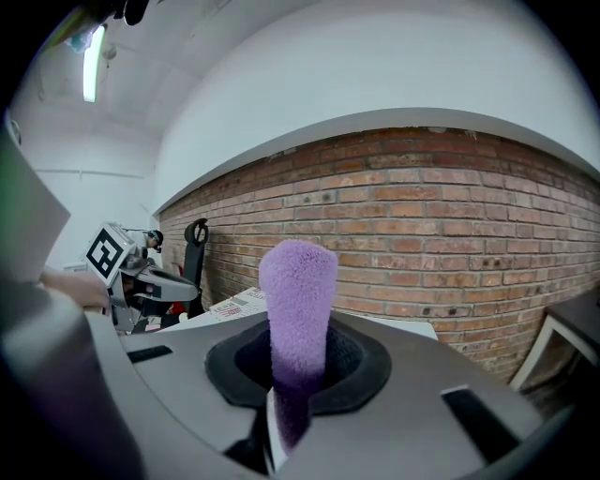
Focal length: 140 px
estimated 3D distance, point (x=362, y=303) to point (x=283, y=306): 53 cm.
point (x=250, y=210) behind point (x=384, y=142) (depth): 32 cm.
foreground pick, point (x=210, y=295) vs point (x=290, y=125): Point (x=290, y=125).
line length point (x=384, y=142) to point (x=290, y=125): 35 cm.
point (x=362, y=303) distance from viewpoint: 49 cm.
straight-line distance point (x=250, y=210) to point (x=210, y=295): 86 cm.
